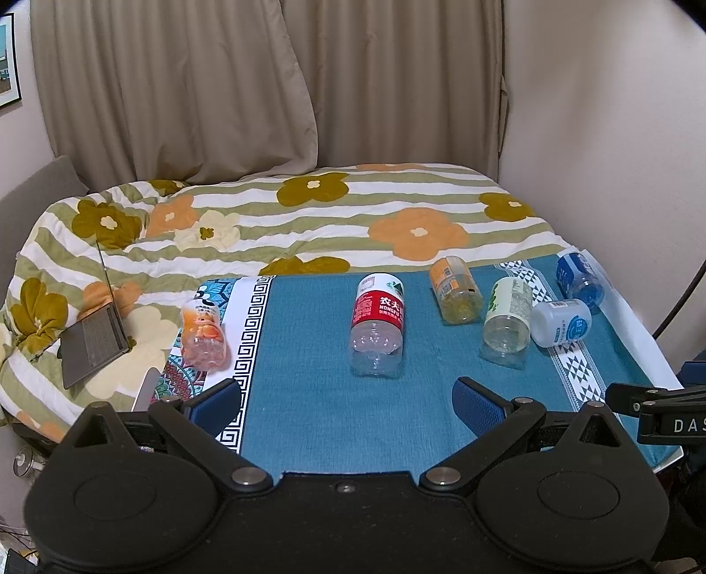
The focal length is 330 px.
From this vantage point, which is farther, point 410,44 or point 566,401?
point 410,44

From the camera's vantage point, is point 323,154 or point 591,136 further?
point 323,154

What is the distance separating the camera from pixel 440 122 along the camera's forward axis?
1304mm

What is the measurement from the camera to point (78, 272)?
0.79 m

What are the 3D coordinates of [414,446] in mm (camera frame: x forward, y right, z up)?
(306, 68, -141)

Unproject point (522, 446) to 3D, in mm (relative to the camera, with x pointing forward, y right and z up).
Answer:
(75, 48, -38)

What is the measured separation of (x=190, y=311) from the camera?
1.262 ft

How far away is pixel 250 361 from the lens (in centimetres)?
39.3

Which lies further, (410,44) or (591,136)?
(410,44)

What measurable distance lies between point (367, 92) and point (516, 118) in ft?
2.16

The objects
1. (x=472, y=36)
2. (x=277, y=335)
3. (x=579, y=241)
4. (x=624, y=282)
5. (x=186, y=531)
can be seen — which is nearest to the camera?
(x=186, y=531)

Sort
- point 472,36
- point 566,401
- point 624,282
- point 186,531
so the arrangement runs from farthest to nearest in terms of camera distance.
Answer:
point 472,36 → point 624,282 → point 566,401 → point 186,531

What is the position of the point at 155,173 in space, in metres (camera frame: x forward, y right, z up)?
(1.299, -0.917, 0.639)

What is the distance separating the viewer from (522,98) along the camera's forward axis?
1014mm

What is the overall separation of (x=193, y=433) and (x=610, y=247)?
1.13 m

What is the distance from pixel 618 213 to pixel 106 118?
79.28 inches

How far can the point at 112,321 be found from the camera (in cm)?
70.4

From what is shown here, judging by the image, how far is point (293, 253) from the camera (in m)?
0.89

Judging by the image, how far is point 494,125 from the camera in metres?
1.23

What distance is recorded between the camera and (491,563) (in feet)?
0.12

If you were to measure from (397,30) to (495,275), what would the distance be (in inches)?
47.15

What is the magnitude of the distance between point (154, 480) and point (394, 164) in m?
1.44

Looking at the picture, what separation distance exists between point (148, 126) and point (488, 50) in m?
1.56
